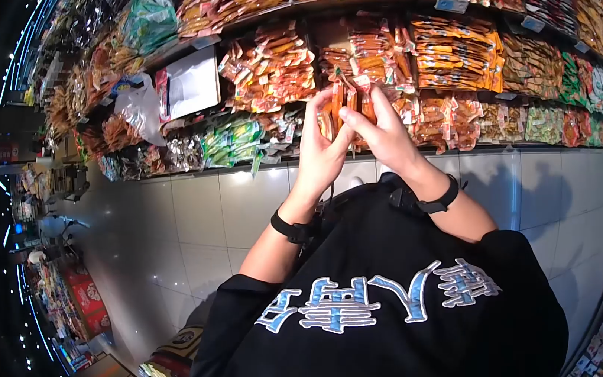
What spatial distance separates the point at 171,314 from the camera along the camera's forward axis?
2117 millimetres

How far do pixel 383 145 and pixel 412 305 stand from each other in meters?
0.187

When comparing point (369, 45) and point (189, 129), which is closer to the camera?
point (369, 45)

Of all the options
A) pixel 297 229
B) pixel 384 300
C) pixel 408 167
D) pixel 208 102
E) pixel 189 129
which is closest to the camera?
pixel 384 300

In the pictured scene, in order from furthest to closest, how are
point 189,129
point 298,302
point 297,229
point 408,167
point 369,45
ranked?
point 189,129, point 369,45, point 297,229, point 408,167, point 298,302

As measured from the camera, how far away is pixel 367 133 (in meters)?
0.268

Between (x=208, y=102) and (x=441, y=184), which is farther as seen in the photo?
(x=208, y=102)

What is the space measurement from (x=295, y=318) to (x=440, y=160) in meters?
1.433

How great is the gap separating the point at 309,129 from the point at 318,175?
63 millimetres

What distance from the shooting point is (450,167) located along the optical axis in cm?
127.9

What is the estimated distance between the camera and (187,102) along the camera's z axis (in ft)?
2.146

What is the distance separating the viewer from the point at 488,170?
1232 millimetres

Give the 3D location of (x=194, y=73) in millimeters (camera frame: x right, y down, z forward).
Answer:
(-359, -374, 624)

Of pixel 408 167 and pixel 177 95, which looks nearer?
pixel 408 167

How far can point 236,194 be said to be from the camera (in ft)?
6.227

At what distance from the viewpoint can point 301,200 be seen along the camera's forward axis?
323 millimetres

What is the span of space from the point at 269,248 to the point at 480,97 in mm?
904

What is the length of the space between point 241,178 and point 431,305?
6.230ft

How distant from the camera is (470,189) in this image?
1.341m

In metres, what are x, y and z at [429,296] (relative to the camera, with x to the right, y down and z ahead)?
(0.127, 0.110, 0.186)

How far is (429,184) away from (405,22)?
53.8cm

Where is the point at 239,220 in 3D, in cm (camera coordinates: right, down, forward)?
(-54.4, 27.5, 193.6)

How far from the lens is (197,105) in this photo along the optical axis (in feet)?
2.130
